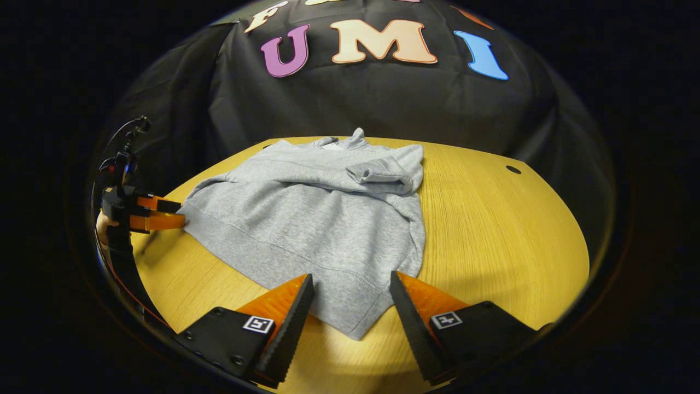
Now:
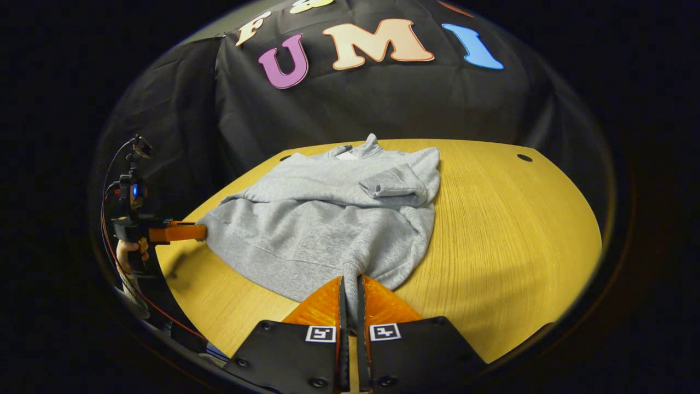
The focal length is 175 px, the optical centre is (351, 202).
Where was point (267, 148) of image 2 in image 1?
[253, 135]
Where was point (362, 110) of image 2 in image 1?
[354, 106]
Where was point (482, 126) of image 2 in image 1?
[473, 134]
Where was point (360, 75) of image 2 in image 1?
[357, 71]
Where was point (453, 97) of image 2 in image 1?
[448, 102]
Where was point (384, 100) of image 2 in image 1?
[377, 98]
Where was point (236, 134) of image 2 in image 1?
[225, 120]
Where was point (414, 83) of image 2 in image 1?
[411, 84]
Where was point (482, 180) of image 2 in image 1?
[467, 186]
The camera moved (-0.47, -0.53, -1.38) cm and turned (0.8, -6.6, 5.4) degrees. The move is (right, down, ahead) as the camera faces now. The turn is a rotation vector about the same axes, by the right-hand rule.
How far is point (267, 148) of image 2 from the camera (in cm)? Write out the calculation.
In image 1: (253, 135)
Lens distortion: too large to triangulate
Depth ~ 82.4 cm
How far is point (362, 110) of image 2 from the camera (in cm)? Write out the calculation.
In image 1: (354, 106)
Lens distortion: too large to triangulate
Depth ~ 56.8 cm
